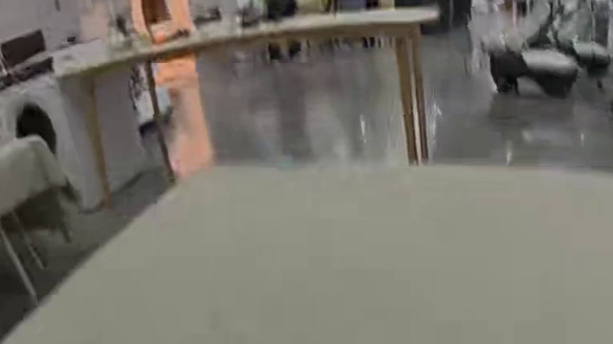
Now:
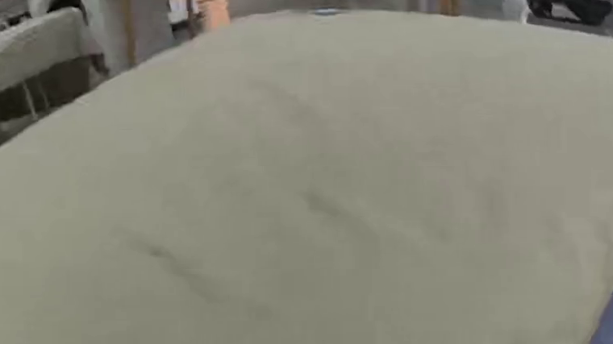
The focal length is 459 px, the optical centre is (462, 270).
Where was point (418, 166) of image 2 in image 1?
out of view
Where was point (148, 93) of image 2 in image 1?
[112, 310]
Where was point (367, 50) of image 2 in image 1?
[321, 247]
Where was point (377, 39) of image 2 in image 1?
[331, 222]
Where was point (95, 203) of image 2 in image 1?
out of view
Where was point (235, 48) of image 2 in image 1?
[193, 234]
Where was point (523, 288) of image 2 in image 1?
out of view
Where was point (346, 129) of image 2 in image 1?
out of view
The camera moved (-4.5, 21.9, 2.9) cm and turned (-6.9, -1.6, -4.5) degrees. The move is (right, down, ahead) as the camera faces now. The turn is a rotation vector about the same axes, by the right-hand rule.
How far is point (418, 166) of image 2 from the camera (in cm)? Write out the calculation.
In image 1: out of view, so can't triangulate
Depth by eye ≈ 37.4 cm
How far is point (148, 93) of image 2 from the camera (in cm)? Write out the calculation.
In image 1: (112, 310)
Lens distortion: too large to triangulate
Depth by eye ≈ 55.6 cm
